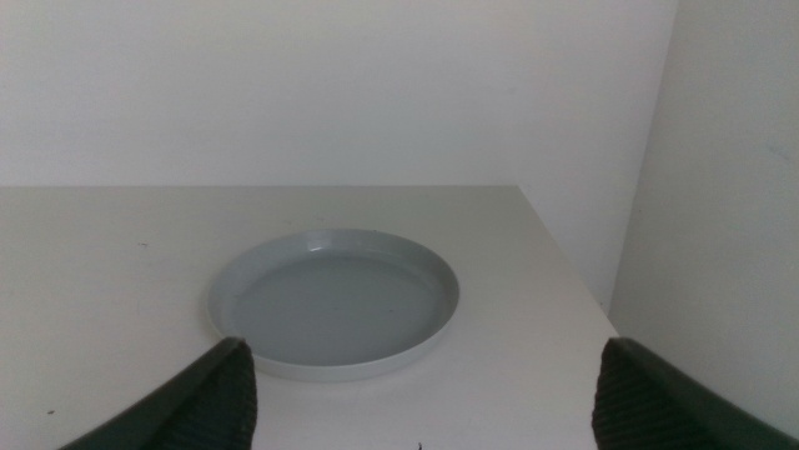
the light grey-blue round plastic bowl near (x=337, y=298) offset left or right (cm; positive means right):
-5.4
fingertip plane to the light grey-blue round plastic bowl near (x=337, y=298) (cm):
29.3
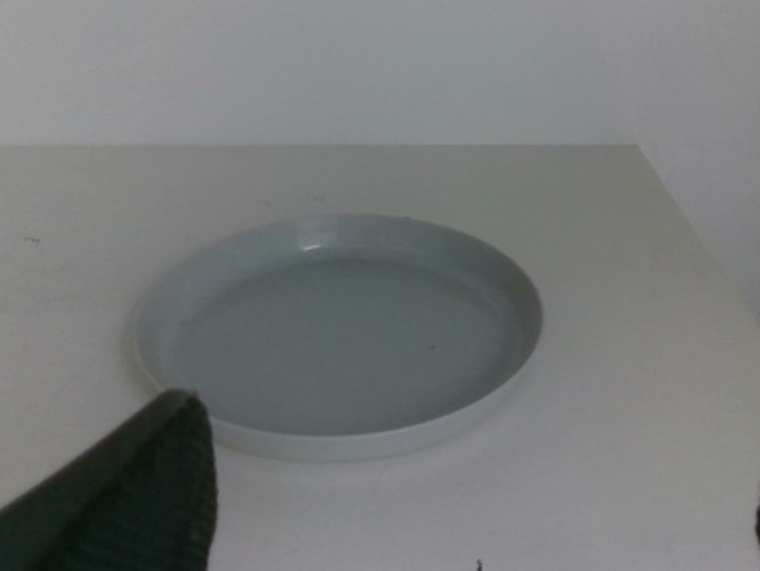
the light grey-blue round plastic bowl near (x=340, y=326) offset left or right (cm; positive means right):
-5.7
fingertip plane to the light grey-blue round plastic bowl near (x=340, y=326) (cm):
29.2
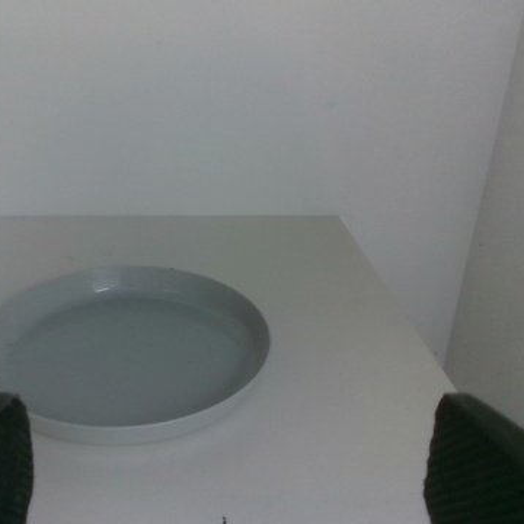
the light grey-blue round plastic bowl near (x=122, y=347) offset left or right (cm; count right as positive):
-5.7
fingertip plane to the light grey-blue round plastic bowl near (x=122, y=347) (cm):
29.3
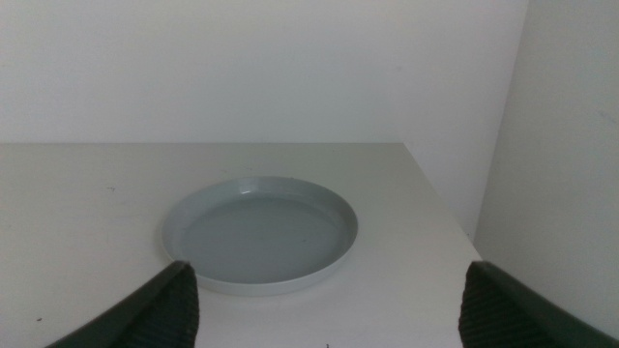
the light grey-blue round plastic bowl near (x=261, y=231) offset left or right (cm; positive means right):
-5.4
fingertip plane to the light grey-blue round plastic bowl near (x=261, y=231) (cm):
29.0
